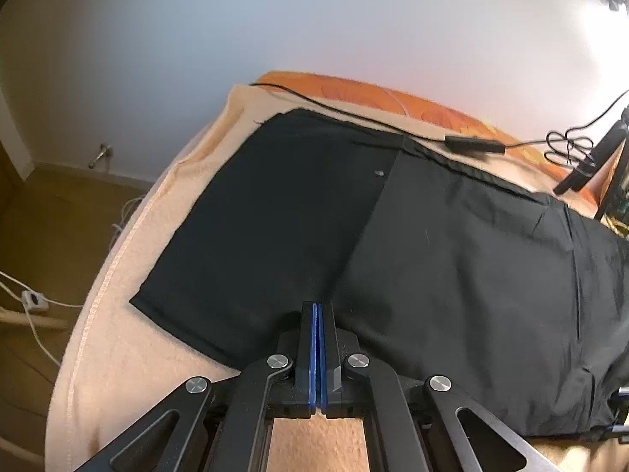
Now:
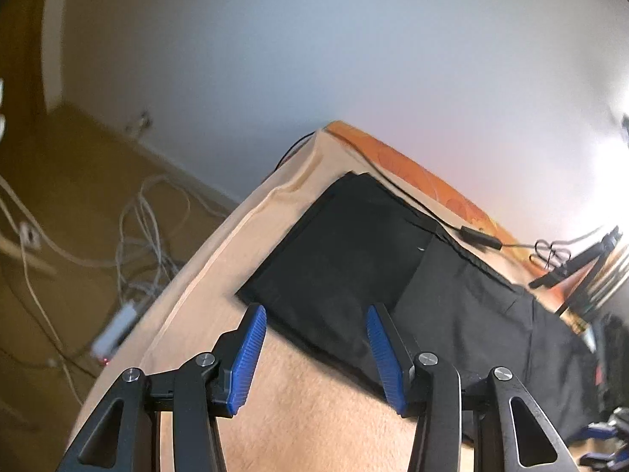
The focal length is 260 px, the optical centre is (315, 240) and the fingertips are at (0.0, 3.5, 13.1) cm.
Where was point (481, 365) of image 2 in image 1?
[511, 320]
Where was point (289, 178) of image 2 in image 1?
[195, 146]
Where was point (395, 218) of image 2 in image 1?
[339, 146]
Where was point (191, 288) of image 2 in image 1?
[96, 307]
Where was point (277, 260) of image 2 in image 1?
[178, 244]
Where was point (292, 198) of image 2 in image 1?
[199, 167]
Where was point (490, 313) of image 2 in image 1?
[510, 238]
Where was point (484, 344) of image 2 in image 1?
[510, 287]
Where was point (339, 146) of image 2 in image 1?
[264, 93]
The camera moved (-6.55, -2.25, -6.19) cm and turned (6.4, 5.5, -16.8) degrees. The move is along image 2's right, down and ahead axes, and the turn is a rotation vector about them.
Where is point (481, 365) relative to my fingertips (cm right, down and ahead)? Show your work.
In image 1: (511, 320)
Lens distortion: too large to triangulate
Depth ≈ 18.6 cm
Right of the camera ≈ 15.5 cm
Down from the camera ≈ 11.7 cm
Offset = (right, down, depth) − fingertips = (15.5, 11.7, 18.6) − (0.0, 3.5, 13.1) = (15.5, 8.2, 5.5) cm
Between the fingers? no
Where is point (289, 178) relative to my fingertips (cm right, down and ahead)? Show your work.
In image 1: (195, 146)
Lens distortion: too large to triangulate
Depth ≈ 25.1 cm
Right of the camera = (x − centre x) × depth ÷ focal length = (289 − 315) × 25.1 ÷ 260 = -2.5 cm
Down from the camera = (y − centre y) × depth ÷ focal length = (178 − 240) × 25.1 ÷ 260 = -6.0 cm
Offset = (right, down, depth) − fingertips = (-2.5, -6.0, 25.1) − (0.0, 3.5, 13.1) = (-2.5, -9.5, 12.0) cm
Between the fingers? no
